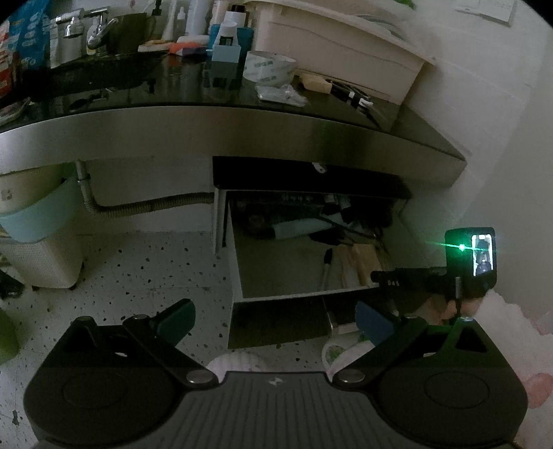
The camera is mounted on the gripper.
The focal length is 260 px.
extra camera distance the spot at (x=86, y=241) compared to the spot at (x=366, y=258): 365 millimeters
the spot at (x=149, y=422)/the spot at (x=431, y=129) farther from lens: the spot at (x=431, y=129)
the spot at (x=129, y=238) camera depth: 976 millimeters
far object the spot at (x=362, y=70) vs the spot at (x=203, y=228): the spot at (x=203, y=228)
